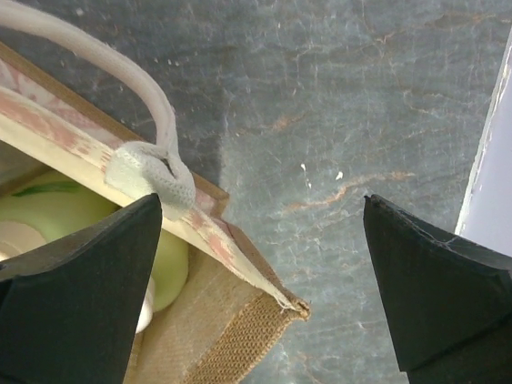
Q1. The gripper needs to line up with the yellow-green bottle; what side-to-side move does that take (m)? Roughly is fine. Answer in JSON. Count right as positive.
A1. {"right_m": -0.15}

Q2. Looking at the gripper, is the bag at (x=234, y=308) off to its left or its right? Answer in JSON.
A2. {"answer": "left"}

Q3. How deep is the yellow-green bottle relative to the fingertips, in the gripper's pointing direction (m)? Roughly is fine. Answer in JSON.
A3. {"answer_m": 0.06}

